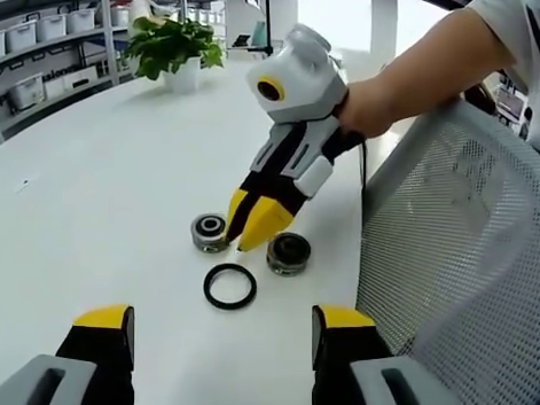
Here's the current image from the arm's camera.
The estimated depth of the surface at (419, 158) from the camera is 27 cm.
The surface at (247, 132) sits 48 cm from the camera.
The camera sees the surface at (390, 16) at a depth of 358 cm.
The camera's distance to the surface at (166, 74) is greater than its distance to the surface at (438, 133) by 49 cm.
